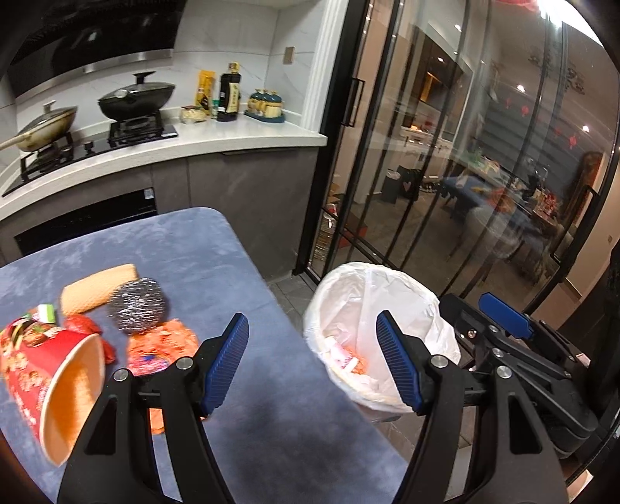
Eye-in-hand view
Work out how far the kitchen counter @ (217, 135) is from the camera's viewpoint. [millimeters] Roughly 670 mm from the viewpoint.
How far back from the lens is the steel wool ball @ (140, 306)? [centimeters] The camera is 21.6 cm from the steel wool ball @ (140, 306).
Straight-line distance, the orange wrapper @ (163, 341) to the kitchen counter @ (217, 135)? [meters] Straight line: 0.676 m.
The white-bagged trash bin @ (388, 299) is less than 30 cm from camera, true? No
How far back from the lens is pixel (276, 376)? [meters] I'd say 0.234 m.
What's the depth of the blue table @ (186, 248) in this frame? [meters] The depth is 0.353 m.
